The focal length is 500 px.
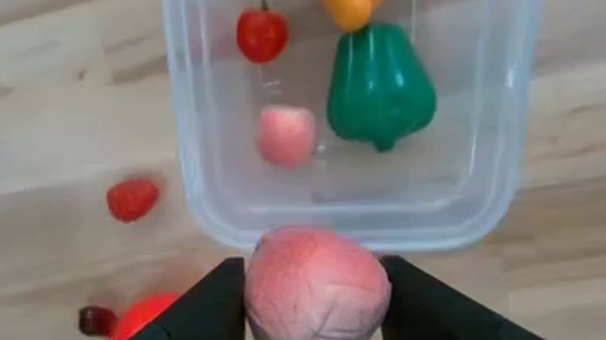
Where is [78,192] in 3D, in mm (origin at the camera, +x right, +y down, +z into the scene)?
(-130, 13, 282)

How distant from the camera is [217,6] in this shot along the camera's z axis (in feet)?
0.830

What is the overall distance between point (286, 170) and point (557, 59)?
0.146 metres

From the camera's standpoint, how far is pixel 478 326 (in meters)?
0.072

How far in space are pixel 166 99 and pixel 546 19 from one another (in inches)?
7.64

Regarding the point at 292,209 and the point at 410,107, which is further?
the point at 292,209

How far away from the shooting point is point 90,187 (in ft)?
0.921

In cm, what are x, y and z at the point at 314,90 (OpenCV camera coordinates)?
(0.6, -4.1, 26.2)

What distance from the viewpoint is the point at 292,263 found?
9.3cm

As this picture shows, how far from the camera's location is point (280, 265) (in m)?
0.094

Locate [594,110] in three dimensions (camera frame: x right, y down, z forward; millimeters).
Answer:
(147, -30, 264)

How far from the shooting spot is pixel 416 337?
3.26 inches

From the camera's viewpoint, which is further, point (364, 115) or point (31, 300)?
point (31, 300)

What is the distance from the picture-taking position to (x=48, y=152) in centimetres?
27.6

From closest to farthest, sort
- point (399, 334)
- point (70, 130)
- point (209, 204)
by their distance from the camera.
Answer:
point (399, 334) → point (209, 204) → point (70, 130)

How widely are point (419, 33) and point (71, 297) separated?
0.254 meters

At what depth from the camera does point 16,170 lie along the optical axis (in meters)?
0.279

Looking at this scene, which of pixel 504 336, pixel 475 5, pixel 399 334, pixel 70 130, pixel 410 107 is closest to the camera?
pixel 504 336

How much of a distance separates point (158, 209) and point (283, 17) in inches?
4.98

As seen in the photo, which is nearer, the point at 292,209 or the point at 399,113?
the point at 399,113

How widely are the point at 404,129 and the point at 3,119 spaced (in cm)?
21.7

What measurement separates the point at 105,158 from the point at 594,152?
10.32 inches

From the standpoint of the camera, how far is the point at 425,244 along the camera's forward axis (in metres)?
0.194
